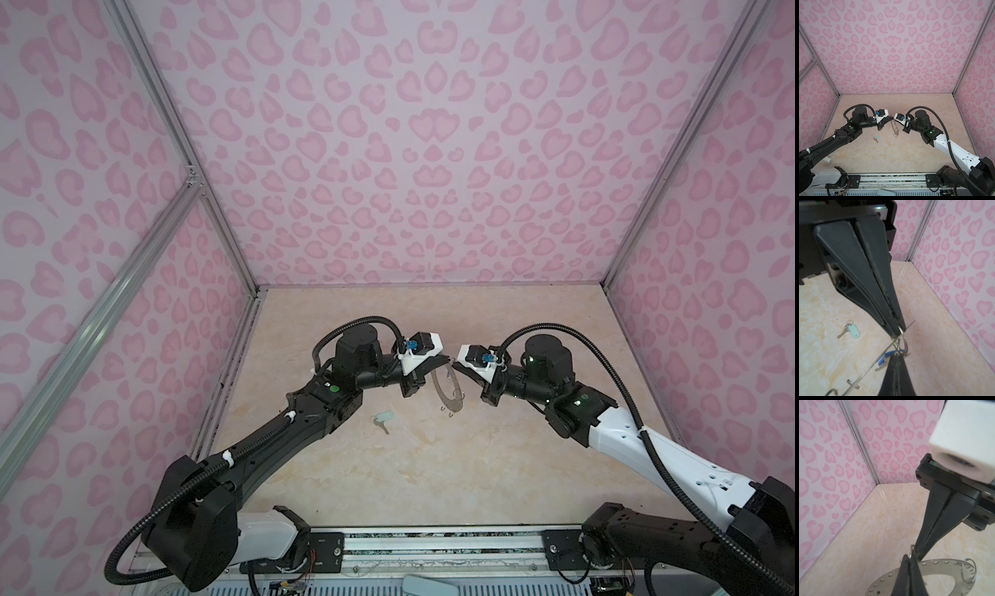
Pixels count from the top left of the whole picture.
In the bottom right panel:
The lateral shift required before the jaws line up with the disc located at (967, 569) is 55 mm to the right.
